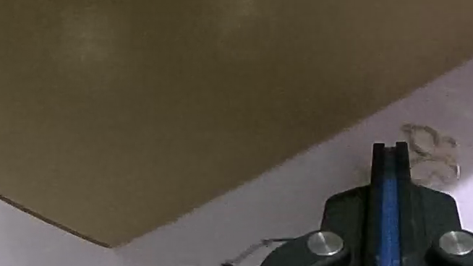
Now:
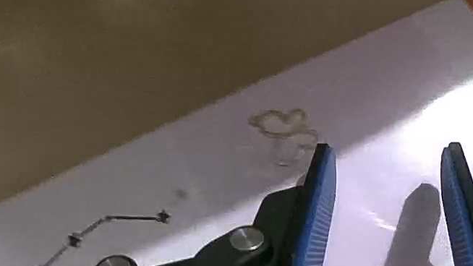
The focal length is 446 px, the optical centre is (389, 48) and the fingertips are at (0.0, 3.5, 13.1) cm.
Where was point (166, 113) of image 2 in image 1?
[313, 134]
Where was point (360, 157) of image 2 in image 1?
out of view
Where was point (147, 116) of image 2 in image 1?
[288, 139]
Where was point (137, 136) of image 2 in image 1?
[288, 159]
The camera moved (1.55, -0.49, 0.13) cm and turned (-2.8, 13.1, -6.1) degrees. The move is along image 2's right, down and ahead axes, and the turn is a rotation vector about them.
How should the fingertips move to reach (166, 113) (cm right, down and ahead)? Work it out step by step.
Match in image 1: (313, 134)
Lens distortion: too large to triangulate
Estimated depth ~ 12.1 cm
Right of the camera ~ -6.7 cm
Down from the camera ~ 2.0 cm
Offset = (right, down, depth) - fingertips = (-6.7, 2.0, 12.1) - (0.0, 3.5, 13.1) = (-6.7, -1.5, -1.0) cm
Would the fingertips close on that exact spot? no
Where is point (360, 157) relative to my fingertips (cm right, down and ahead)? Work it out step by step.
Match in image 1: out of view, so can't triangulate
Estimated depth ~ 13.6 cm
Right of the camera = (x - centre x) * depth / focal length = (360 - 389) * 13.6 / 446 = -0.9 cm
Down from the camera = (y - centre y) * depth / focal length = (157 - 48) * 13.6 / 446 = 3.3 cm
Offset = (right, down, depth) - fingertips = (-0.9, 3.3, 13.6) - (0.0, 3.5, 13.1) = (-0.9, -0.2, 0.5) cm
Would the fingertips close on that exact spot? maybe
